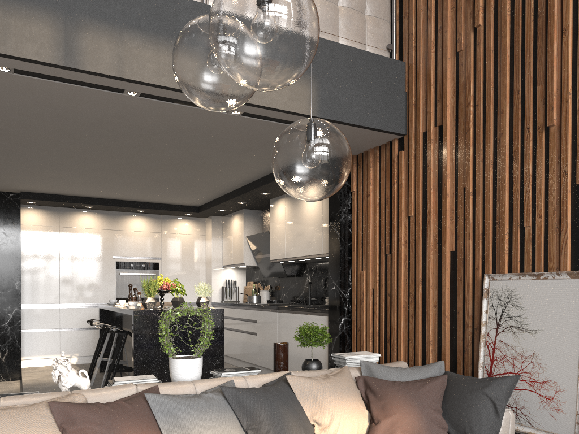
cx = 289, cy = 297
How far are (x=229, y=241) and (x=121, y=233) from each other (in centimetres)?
164

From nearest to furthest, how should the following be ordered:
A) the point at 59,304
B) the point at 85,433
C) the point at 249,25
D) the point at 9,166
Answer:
the point at 249,25, the point at 85,433, the point at 9,166, the point at 59,304

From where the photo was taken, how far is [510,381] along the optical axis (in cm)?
291

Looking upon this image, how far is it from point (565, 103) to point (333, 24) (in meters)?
1.88

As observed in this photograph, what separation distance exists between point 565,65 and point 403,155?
142 centimetres

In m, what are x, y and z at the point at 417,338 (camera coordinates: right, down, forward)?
(1.04, 0.33, 4.03)

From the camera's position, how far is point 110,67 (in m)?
3.01

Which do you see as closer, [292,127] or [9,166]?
[292,127]

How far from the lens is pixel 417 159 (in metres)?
4.02

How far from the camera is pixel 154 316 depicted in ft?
15.5

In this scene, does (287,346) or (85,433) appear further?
(287,346)

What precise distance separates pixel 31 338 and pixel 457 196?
609cm

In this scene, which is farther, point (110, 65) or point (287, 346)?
point (287, 346)

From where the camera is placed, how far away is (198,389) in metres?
2.85

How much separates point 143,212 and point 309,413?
18.8 ft

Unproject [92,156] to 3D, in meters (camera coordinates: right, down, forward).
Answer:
(-1.92, -1.38, 4.82)

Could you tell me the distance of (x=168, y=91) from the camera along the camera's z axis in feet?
10.7

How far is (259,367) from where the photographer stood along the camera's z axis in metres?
6.49

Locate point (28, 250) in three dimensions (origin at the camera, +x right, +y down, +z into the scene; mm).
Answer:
(-3687, -663, 6994)

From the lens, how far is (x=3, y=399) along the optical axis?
2.42 meters

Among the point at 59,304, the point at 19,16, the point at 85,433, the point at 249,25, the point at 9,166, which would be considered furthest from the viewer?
the point at 59,304

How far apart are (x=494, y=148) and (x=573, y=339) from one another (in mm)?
1397

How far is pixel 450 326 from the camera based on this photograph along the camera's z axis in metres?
3.75
